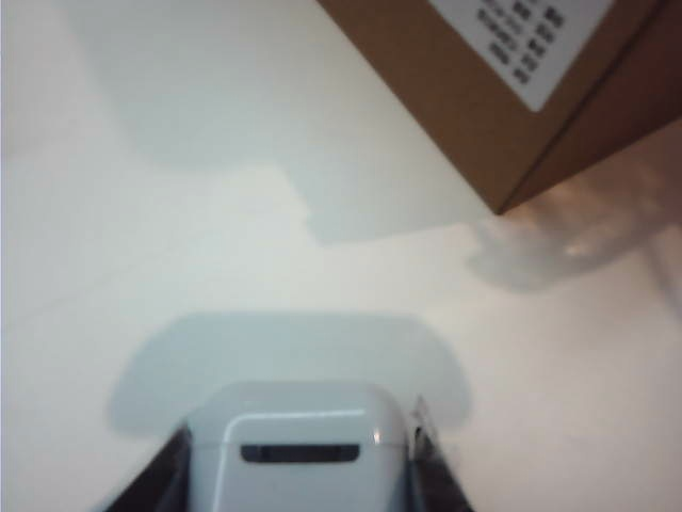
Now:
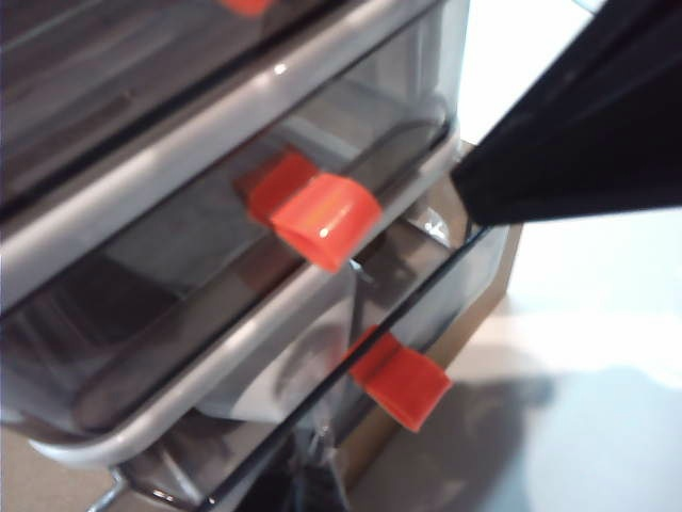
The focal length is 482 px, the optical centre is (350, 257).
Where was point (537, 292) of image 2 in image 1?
out of view
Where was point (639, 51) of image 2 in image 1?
out of view
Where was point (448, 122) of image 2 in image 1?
out of view
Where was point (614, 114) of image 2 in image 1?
out of view
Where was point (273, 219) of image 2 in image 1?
out of view
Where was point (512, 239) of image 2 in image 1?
out of view
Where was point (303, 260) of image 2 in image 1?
out of view
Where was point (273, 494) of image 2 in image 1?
on the gripper
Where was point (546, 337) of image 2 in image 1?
out of view
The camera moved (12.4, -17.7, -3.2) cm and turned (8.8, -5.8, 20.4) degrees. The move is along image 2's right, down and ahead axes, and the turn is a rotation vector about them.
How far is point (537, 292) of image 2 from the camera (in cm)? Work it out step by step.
Match in image 1: out of view, so can't triangulate
Depth by eye: about 26.6 cm
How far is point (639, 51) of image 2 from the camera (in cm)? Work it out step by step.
Match in image 1: out of view, so can't triangulate
Depth by eye: about 7.4 cm
